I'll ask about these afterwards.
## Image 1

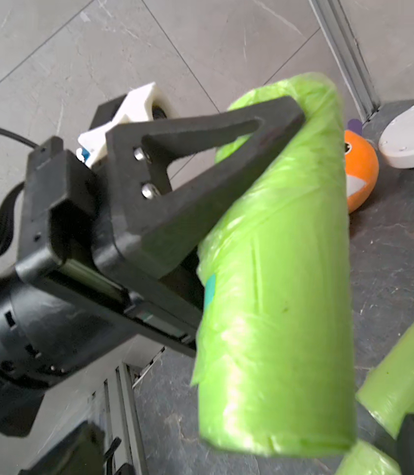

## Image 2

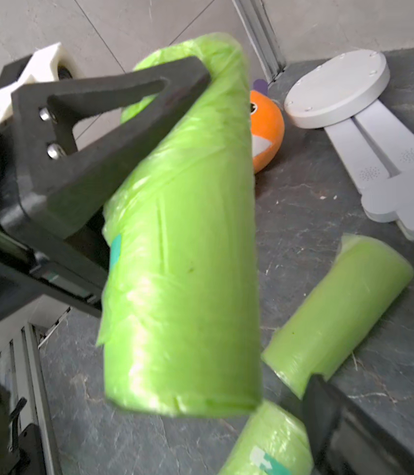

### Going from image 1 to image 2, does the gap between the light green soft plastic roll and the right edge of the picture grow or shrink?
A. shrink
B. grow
B

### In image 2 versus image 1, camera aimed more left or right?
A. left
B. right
B

